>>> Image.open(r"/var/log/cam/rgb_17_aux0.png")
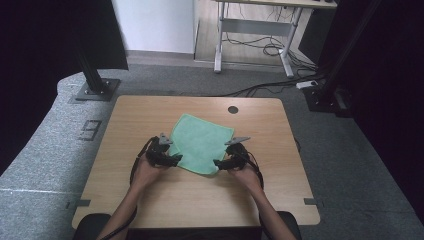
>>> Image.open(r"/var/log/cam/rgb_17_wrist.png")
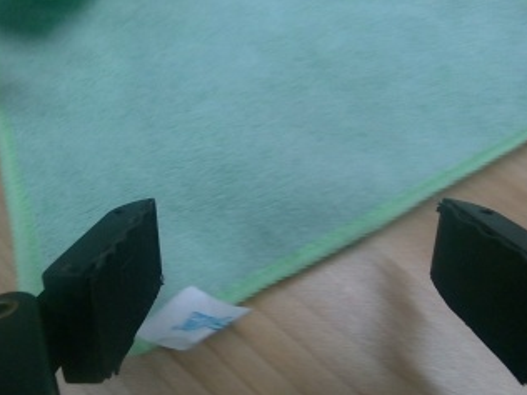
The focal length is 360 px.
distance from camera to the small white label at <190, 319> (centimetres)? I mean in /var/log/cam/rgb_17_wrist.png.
12.0 centimeters
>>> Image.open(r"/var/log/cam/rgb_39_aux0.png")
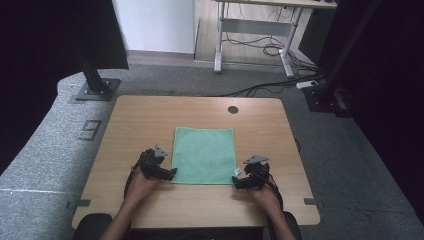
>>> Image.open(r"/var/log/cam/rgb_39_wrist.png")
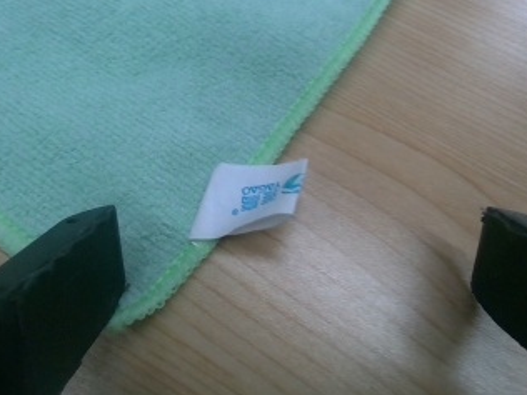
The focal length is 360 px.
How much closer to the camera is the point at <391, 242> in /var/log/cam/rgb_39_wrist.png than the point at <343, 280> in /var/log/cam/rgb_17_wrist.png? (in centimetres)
2.1 centimeters
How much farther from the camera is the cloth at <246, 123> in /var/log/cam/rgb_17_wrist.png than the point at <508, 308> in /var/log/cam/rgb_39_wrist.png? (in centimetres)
8.0 centimeters
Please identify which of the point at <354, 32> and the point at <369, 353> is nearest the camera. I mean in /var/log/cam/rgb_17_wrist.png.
the point at <369, 353>
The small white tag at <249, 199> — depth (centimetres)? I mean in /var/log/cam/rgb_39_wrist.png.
10.4 centimeters
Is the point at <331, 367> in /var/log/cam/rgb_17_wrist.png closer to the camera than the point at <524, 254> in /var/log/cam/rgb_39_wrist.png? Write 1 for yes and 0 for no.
0
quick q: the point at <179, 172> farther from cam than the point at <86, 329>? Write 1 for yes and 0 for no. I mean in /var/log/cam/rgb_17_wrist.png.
1
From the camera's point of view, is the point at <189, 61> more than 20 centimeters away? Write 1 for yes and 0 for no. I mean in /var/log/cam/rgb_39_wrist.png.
0
